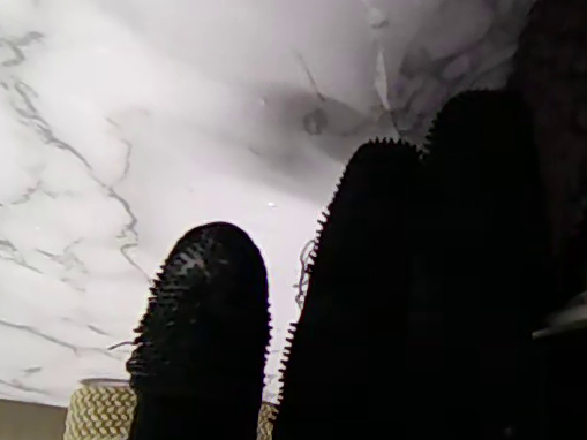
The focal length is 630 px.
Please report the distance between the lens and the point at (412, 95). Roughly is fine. Approximately 4 inches.
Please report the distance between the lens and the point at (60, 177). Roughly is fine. Approximately 6 inches.
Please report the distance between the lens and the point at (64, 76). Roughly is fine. Approximately 5 inches.
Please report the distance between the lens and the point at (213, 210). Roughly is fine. Approximately 7 inches.
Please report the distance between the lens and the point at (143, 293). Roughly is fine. Approximately 9 inches.
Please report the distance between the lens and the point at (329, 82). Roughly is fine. Approximately 4 inches.
